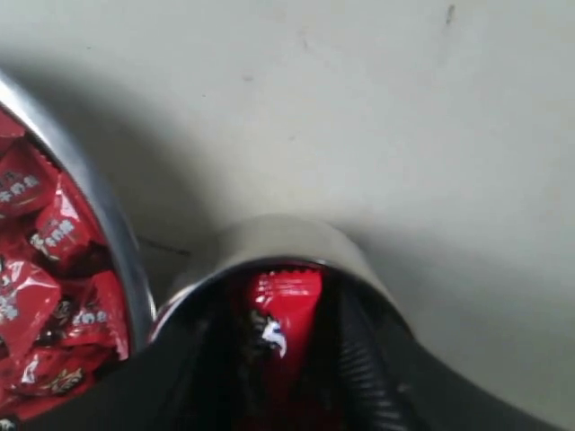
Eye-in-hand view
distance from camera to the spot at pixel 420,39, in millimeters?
approx. 175 mm
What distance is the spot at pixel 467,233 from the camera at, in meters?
approx. 0.181 m
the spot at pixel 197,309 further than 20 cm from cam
no
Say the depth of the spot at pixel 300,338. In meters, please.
approx. 0.102 m
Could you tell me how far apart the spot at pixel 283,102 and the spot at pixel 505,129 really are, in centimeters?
approx. 8.9 cm
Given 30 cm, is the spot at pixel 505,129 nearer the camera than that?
yes
